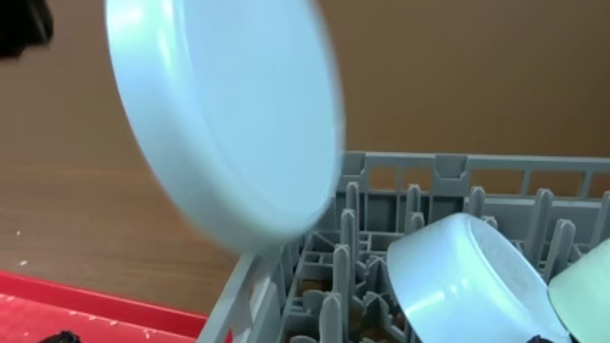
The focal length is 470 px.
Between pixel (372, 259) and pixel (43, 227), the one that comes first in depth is pixel (372, 259).
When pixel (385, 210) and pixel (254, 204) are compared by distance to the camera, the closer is pixel (254, 204).
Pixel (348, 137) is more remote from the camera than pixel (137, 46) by 42cm.
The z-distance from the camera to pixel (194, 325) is 37cm.
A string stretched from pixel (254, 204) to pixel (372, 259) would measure 22cm.
